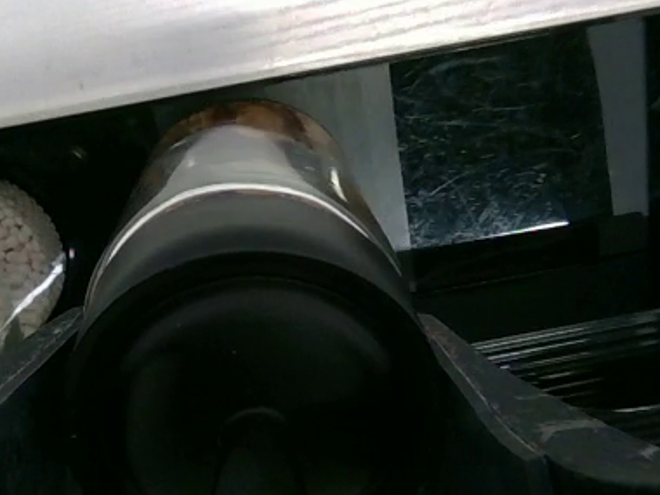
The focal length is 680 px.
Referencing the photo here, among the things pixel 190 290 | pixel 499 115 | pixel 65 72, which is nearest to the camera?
pixel 190 290

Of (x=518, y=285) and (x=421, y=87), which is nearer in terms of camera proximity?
(x=421, y=87)

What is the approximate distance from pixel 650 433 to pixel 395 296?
19.2 cm

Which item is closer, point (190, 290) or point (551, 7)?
point (190, 290)

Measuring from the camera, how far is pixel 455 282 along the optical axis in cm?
25.7

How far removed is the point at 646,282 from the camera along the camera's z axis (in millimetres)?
264

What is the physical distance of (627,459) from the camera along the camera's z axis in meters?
0.071

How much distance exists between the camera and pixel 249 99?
0.225m

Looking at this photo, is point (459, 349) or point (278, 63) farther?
point (278, 63)

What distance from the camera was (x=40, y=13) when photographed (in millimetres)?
214

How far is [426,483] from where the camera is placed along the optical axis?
128 millimetres

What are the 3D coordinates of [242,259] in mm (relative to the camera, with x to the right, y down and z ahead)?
(-13, 2, 103)

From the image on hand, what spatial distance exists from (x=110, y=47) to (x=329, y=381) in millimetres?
160

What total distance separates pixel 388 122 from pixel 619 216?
9.4 centimetres

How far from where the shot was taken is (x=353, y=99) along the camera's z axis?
234 mm

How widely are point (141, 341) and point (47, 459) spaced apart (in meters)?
0.030

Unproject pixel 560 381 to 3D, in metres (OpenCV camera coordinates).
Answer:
(0.084, 0.049, 0.254)

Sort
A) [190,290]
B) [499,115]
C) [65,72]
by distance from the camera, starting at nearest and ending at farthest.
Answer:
[190,290]
[65,72]
[499,115]

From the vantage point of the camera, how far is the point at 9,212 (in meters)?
0.202

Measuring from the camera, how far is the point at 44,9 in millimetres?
214

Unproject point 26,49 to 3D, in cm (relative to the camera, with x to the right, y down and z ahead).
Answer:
(-9.9, -6.5, 21.6)

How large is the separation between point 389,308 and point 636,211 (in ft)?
0.607
